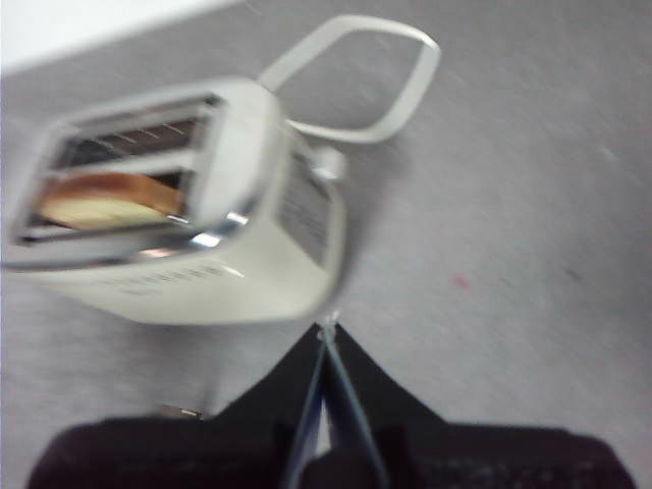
> Report the depth value at the surface at 14,130. Tell me briefly.
The surface at 14,130 is at a depth of 774 mm.
> How far away from the viewer does the surface at 578,355 sit? Tell me briefly.
The surface at 578,355 sits 350 mm from the camera.
> Report the depth value at the surface at 486,60. Answer in a sentence.
The surface at 486,60 appears at a camera distance of 495 mm.
> camera to the surface at 111,73 distance pls
Tell me briefly.
The depth at the surface at 111,73 is 743 mm.
> Between the surface at 364,406 and the surface at 69,317, what's closest to the camera? Answer in a sentence.
The surface at 364,406 and the surface at 69,317 differ in depth, and the closer of them is the surface at 364,406.
> What's the distance from my viewpoint to the surface at 575,53? Answer in a sentence.
The picture puts the surface at 575,53 at a depth of 460 mm.
